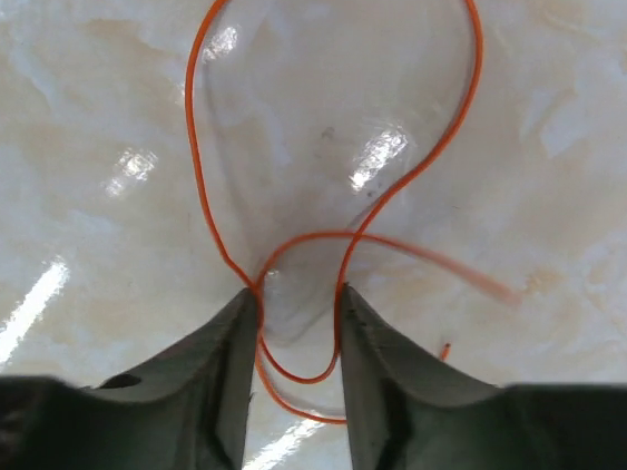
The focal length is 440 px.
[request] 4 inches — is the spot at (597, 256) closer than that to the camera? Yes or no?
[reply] No
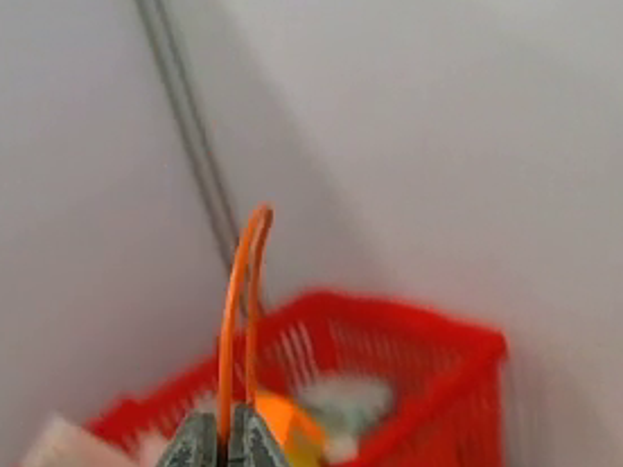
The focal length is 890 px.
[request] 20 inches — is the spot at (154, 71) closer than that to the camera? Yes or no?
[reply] No
